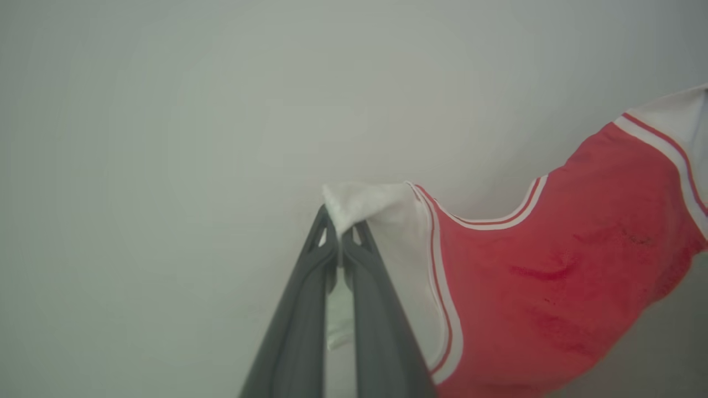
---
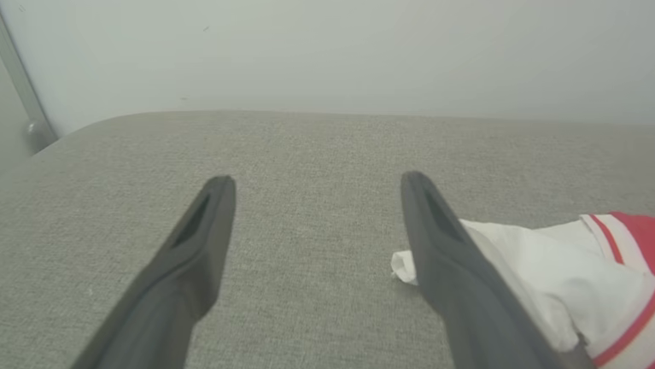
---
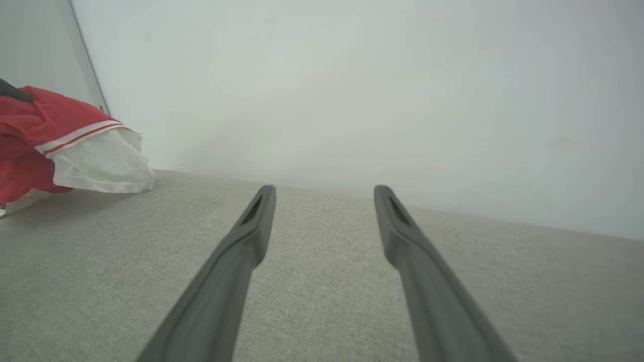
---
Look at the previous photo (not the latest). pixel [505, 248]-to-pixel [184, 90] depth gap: 46.8 centimeters
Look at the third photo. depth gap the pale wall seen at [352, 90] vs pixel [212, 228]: 18.7 centimeters
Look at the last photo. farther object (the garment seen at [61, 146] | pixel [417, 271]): the garment seen at [61, 146]
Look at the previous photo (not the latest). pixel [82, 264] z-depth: 25.9 centimeters
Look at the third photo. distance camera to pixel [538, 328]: 17.1 centimeters
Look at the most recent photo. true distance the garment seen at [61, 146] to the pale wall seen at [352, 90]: 47.2 centimeters
